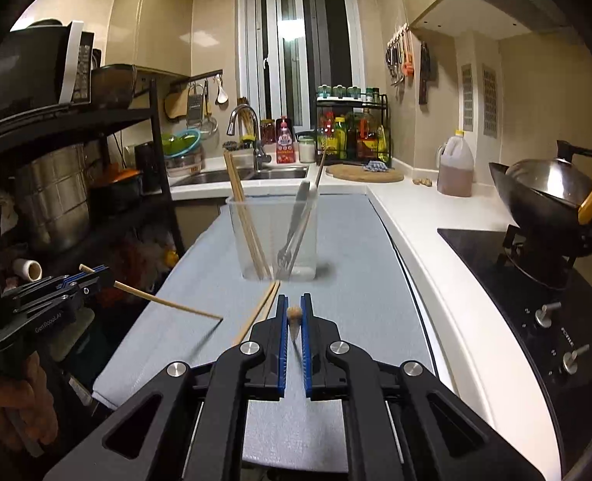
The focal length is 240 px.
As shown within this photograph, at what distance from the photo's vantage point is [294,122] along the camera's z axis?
135.6 cm

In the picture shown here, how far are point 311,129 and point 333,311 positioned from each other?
1.288 metres

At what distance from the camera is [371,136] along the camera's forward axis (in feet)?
3.655

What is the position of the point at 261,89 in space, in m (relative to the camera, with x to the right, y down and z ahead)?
(-0.219, -0.980, 1.301)

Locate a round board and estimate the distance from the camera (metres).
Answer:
[365, 172], 0.946 metres

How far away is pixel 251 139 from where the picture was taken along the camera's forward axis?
1.162 meters

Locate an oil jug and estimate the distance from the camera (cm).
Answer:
(455,166), 67.9 cm

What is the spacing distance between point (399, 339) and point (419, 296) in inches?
3.89

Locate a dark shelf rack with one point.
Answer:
(81, 123)

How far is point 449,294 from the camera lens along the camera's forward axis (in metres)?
0.285

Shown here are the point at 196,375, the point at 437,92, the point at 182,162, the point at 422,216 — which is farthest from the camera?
the point at 182,162

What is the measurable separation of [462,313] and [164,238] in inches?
43.71

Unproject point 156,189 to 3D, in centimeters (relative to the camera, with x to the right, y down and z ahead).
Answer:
(-65.9, -24.4, 96.2)

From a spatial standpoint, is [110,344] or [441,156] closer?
[110,344]

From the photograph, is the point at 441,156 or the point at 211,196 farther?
the point at 211,196

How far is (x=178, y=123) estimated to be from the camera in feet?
4.248

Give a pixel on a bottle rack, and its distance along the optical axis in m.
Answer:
[351,123], 1.169 m

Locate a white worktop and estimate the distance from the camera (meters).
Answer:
[421, 224], 0.508 meters

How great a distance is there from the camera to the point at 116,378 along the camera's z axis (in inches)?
8.58

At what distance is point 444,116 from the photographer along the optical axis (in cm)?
74.1

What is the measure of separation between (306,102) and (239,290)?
129.8 cm

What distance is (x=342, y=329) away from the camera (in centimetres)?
32.1
